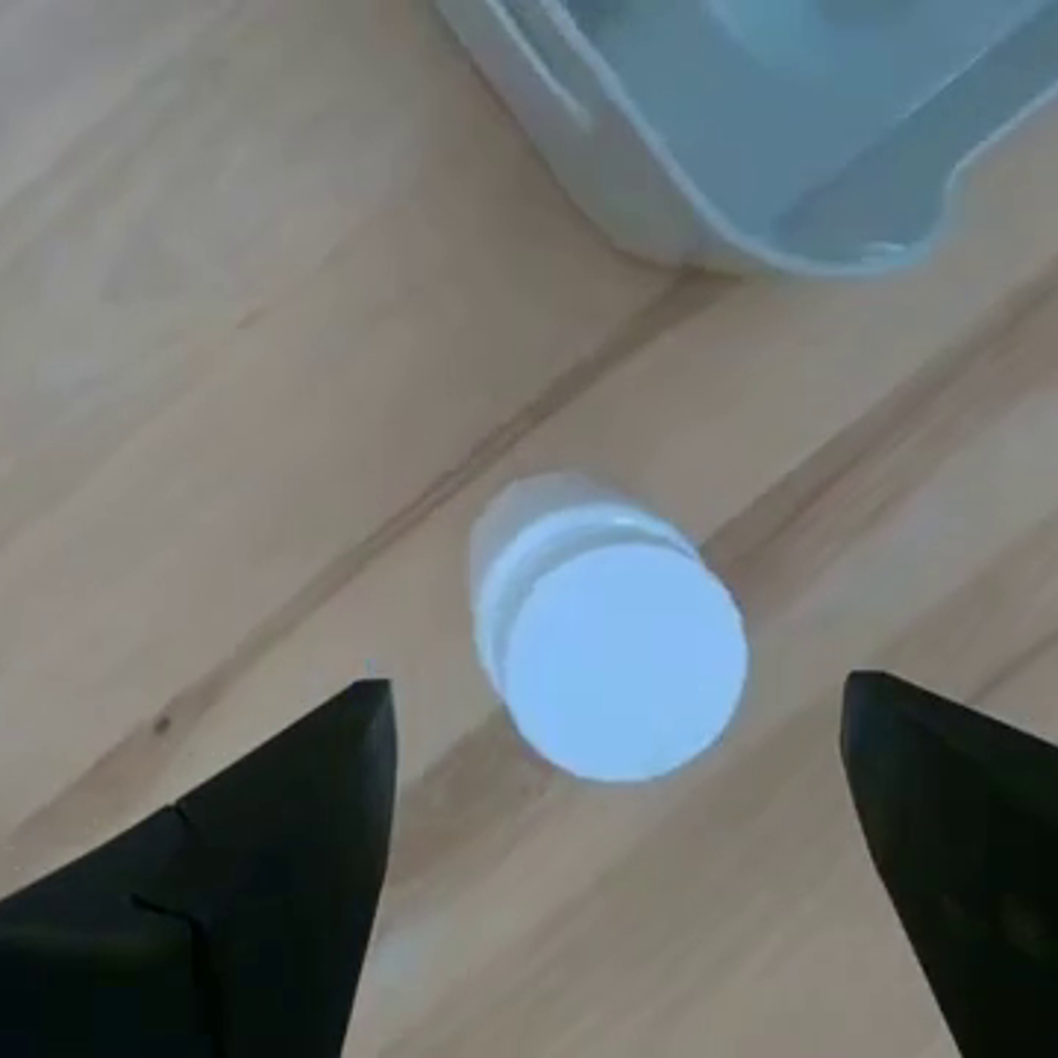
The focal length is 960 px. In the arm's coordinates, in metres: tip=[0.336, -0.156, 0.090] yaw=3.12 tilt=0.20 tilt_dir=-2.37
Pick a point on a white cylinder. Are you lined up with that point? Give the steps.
White cylinder: at (606, 615)
Going straight down, the gripper lands at: (574, 640)
Offset right in the picture ≈ 0.005 m
Offset up in the picture ≈ 0.003 m
Picture right, in the arm's axes = (cos(yaw), sin(yaw)) = (cos(3.12), sin(3.12)) = (-1.000, 0.022)
Picture up, in the arm's axes = (-sin(yaw), cos(yaw)) = (-0.022, -1.000)
Move = offset right * picture right + offset up * picture up = 0.005 * (-1.000, 0.022) + 0.003 * (-0.022, -1.000) = (-0.005, -0.003) m
Goal = tip + move = (0.336, -0.156) + (-0.005, -0.003) = (0.331, -0.159) m
Distance to move = sqrt((-0.005)^2 + (-0.003)^2) = 0.006 m
Lined up (within 0.02 m)? 0.006 < 0.02, so yes
